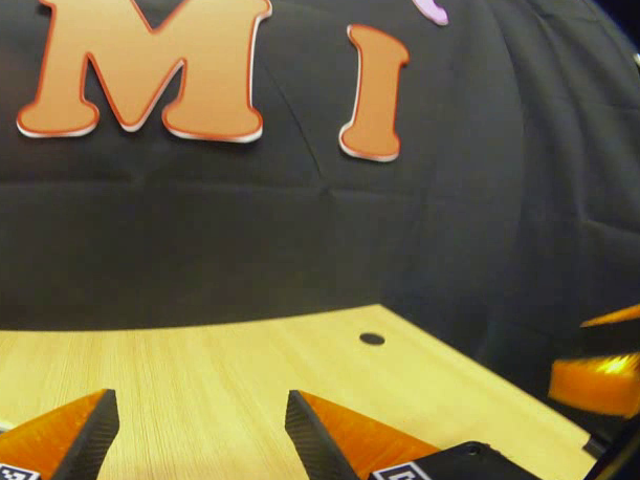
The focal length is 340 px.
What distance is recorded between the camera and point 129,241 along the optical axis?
0.47m

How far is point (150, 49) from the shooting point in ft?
1.28

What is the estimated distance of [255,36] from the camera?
47.7 cm

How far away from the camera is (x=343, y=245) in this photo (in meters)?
0.70

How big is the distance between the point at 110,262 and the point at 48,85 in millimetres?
348

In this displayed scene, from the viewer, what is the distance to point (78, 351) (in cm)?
42.2

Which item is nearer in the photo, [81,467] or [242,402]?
[81,467]

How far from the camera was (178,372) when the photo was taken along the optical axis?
0.45 m

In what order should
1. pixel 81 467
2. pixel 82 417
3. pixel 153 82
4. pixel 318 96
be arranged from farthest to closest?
pixel 318 96
pixel 153 82
pixel 82 417
pixel 81 467

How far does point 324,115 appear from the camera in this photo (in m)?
0.59

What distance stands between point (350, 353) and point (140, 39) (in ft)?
2.38

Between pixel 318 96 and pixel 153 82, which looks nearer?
pixel 153 82

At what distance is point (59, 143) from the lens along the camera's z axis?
36.3cm

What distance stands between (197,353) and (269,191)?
1.135ft

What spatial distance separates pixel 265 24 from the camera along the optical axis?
48.5 centimetres

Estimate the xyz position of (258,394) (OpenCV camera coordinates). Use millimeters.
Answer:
(-77, 261, 448)

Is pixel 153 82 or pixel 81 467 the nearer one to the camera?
pixel 81 467

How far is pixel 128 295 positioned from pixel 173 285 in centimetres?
8.3

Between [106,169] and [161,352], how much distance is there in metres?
0.36

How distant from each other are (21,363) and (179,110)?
21.06 inches

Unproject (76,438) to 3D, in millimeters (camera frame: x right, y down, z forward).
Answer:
(-75, 80, 73)

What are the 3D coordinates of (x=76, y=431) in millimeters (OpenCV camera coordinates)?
(-79, 80, 77)

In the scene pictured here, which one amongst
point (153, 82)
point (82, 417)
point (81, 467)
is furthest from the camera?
point (153, 82)
